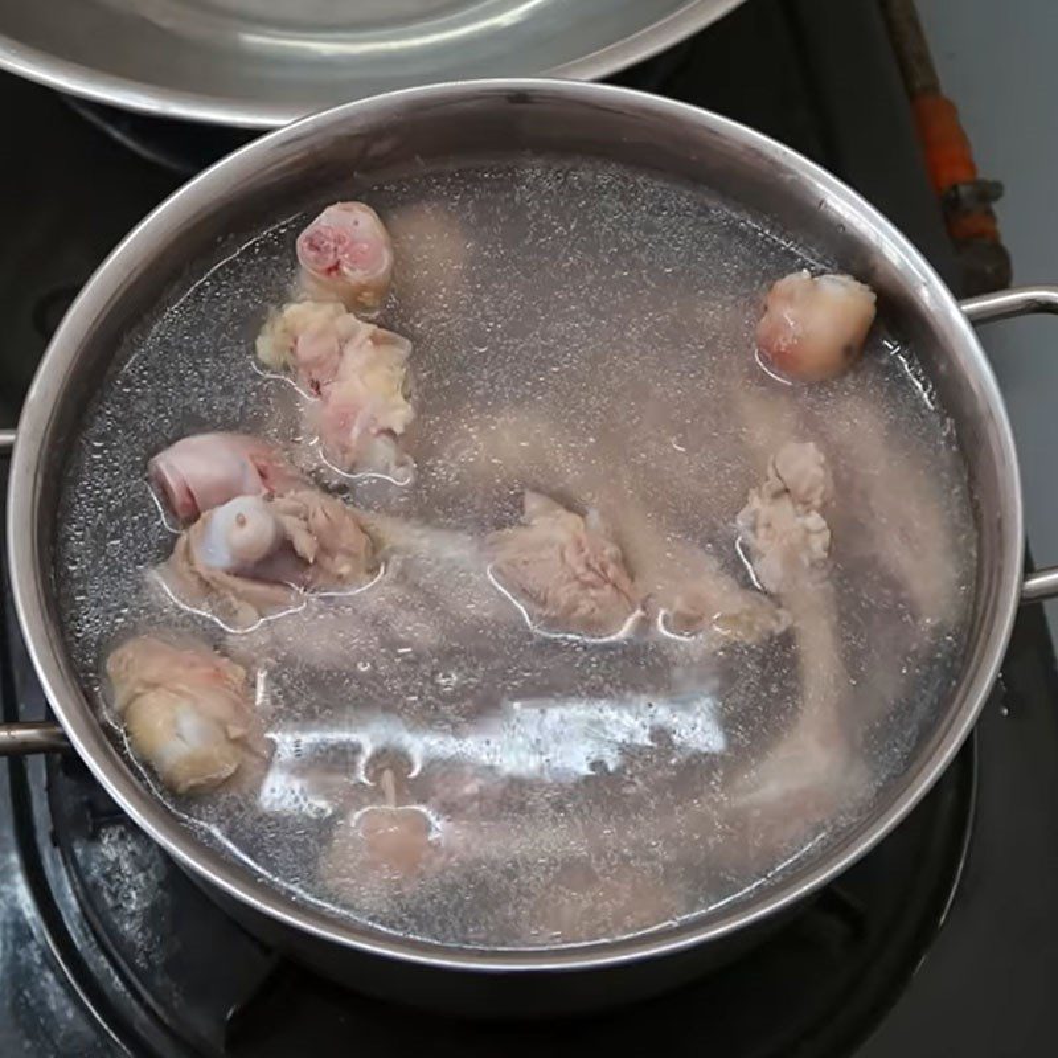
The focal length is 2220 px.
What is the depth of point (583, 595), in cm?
58.6
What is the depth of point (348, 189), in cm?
64.3
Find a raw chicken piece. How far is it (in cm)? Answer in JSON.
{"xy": [821, 668], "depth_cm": 59.2}
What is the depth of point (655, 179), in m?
0.649
